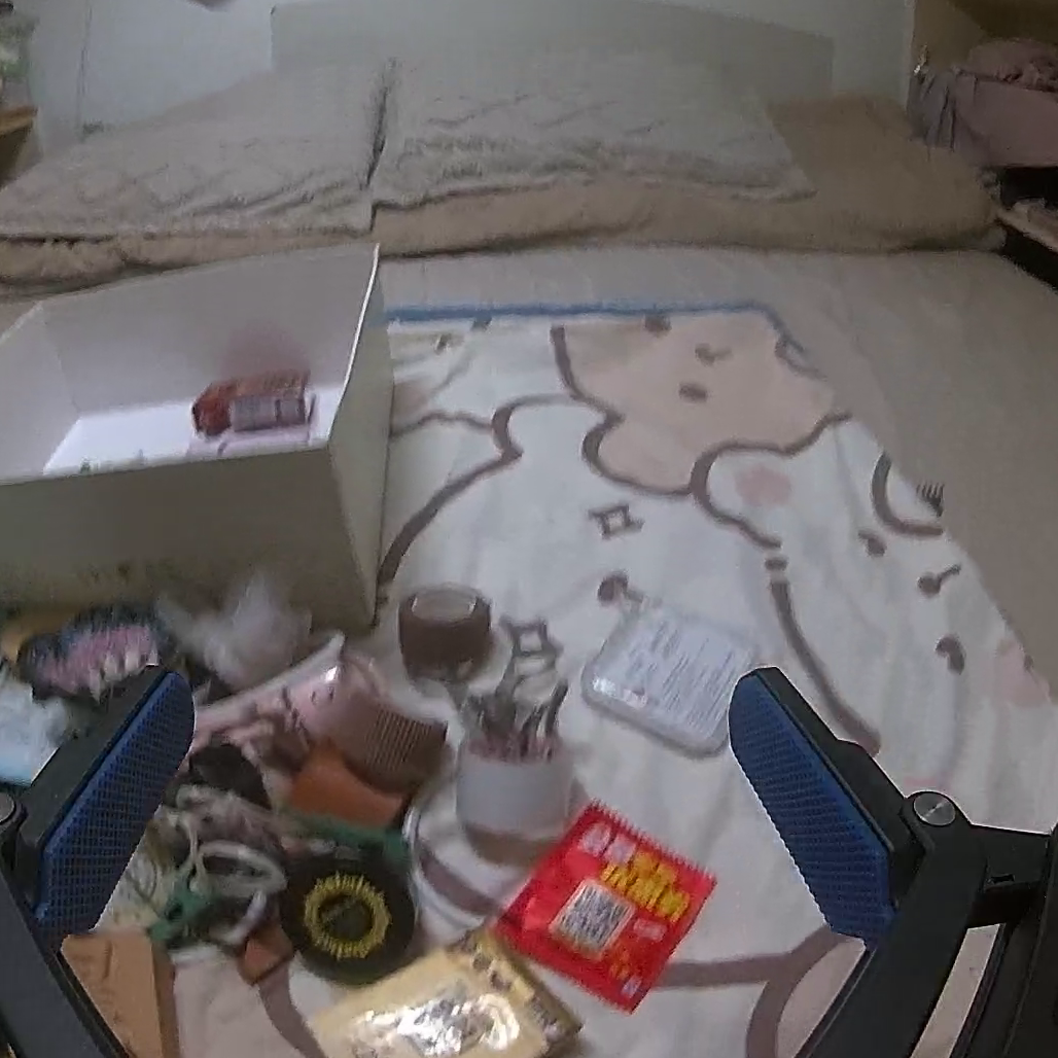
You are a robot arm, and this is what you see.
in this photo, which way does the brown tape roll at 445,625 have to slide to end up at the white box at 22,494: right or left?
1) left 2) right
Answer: 1) left
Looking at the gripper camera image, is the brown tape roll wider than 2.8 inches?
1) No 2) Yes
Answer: 1) No
